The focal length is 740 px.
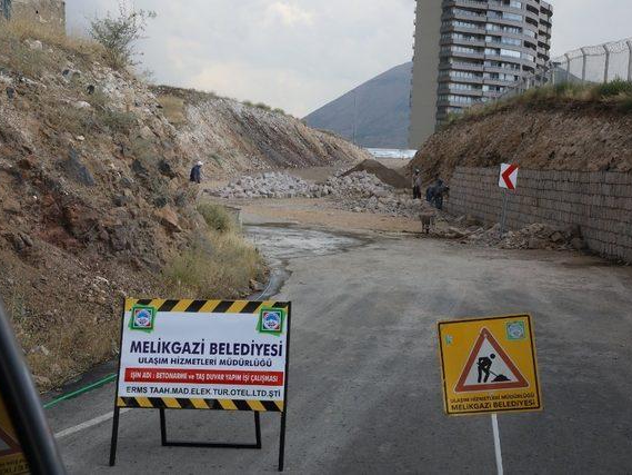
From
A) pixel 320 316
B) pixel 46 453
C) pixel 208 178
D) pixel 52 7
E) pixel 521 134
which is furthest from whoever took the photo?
pixel 208 178

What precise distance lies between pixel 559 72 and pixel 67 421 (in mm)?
32142

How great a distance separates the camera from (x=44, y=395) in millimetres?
7281

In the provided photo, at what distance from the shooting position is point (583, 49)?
3069cm

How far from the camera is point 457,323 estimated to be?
5.38 m

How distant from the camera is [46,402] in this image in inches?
278

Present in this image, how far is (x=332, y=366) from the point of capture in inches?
336

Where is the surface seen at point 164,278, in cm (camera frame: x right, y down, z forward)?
(-247, 67, 1211)

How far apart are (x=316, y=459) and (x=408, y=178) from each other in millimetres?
48841

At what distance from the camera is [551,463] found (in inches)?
225

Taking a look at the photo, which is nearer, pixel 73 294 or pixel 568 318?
pixel 73 294

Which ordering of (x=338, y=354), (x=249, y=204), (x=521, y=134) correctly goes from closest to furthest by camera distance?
(x=338, y=354) < (x=521, y=134) < (x=249, y=204)

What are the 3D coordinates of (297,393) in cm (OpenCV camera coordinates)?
(-19, 158, 750)

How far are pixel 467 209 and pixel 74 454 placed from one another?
31.5 metres

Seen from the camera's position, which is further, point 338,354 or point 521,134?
point 521,134

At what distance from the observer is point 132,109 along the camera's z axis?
1675 cm

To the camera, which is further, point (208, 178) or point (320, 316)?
point (208, 178)

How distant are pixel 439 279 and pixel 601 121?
13.7 m

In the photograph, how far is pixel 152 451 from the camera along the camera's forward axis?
5.92 m

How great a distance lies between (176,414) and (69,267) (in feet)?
14.5

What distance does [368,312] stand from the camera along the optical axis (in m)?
12.0

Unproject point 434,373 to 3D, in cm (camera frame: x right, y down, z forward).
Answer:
(135, 154, 838)

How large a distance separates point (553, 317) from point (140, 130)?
9.12 meters
